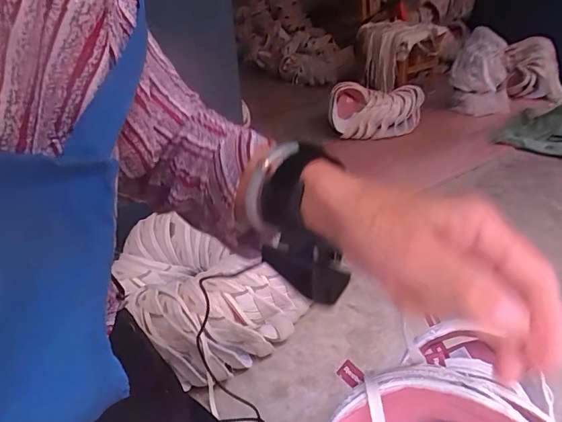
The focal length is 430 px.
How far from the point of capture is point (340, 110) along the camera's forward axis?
1.77 metres

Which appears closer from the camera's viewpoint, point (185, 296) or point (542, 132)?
point (185, 296)

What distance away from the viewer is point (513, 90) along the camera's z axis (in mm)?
2118

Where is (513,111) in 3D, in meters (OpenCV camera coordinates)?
(0.957, -0.408, 1.782)

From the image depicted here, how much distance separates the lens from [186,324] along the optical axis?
0.70 m

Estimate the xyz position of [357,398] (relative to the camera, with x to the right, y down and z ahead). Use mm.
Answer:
(51, 124, 288)

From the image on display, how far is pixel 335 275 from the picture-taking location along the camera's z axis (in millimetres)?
287

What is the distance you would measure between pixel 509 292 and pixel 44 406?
0.23 meters

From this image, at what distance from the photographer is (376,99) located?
5.679 feet

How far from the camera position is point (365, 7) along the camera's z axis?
2.13 meters

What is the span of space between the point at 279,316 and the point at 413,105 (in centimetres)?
126.2

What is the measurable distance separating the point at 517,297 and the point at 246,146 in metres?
0.19

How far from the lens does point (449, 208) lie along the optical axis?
0.21m

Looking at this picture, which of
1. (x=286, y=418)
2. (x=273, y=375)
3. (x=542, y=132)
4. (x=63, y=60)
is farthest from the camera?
(x=542, y=132)

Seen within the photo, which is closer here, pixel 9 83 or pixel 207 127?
pixel 9 83

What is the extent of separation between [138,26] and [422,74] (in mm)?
2482

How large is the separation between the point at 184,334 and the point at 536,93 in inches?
82.73

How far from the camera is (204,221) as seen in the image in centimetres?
35.0

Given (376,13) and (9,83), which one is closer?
(9,83)

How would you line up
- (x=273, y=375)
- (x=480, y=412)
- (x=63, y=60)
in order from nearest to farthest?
(x=63, y=60) → (x=480, y=412) → (x=273, y=375)

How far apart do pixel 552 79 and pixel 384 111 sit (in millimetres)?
1033

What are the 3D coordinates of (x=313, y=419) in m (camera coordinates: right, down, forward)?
(0.054, 0.343, 0.713)

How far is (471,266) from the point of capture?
20.0 centimetres
